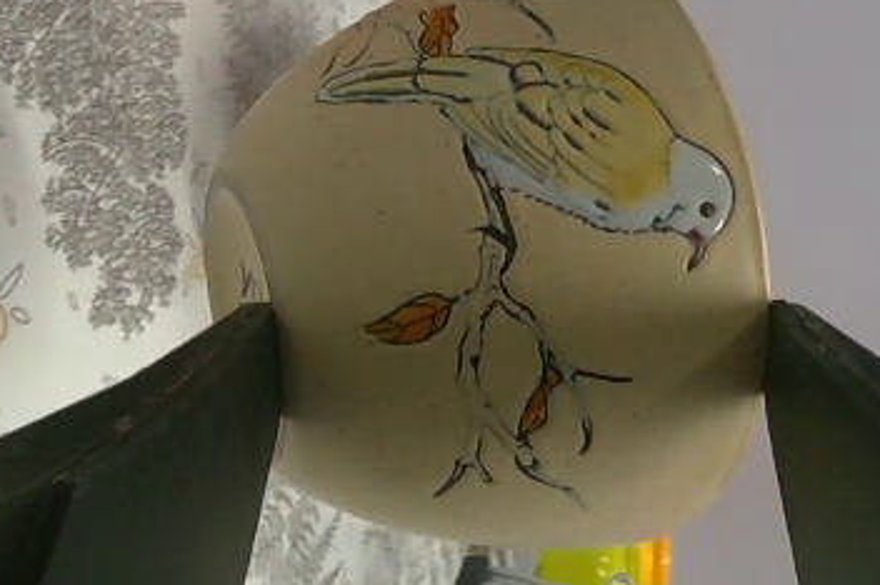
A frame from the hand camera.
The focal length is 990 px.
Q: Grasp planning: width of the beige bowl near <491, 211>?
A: 72 mm
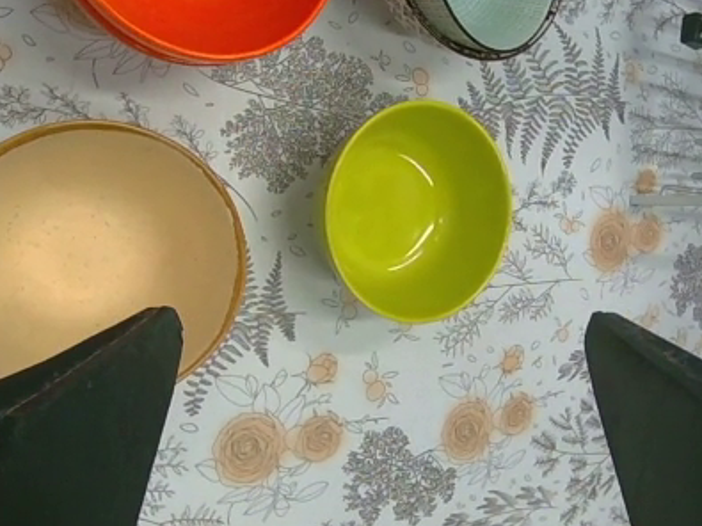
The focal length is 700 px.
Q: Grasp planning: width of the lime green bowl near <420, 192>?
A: 102 mm
